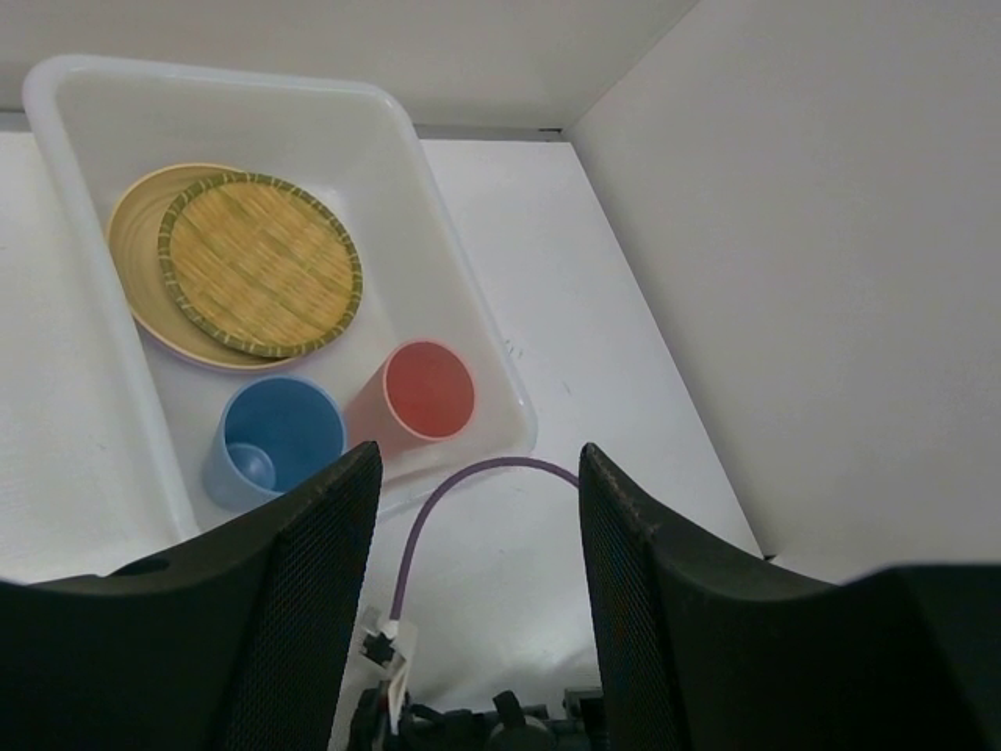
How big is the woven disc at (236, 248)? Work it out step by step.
Actual size ≈ 17.7 cm
Edges: (172, 202), (346, 326)
Size in the image = sqrt((346 - 172)^2 + (326 - 202)^2) = 214 px
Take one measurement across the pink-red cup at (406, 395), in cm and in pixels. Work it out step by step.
Actual size ≈ 8.0 cm
Edges: (393, 351), (422, 445)
Size in the image = sqrt((422 - 393)^2 + (445 - 351)^2) = 98 px
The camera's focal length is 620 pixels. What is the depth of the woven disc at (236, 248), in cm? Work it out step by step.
Depth = focal length * actual size / size in the image = 620 * 17.7 / 214 = 51.3 cm
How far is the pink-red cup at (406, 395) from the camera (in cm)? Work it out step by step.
Depth = focal length * actual size / size in the image = 620 * 8.0 / 98 = 50.6 cm
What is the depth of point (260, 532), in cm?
8.9
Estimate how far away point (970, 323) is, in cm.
66.9
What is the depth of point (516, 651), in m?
0.61
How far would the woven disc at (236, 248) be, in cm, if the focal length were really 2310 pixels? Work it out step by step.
Depth = focal length * actual size / size in the image = 2310 * 17.7 / 214 = 191.1 cm
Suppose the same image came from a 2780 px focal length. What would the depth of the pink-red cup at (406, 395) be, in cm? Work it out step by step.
Depth = focal length * actual size / size in the image = 2780 * 8.0 / 98 = 226.9 cm
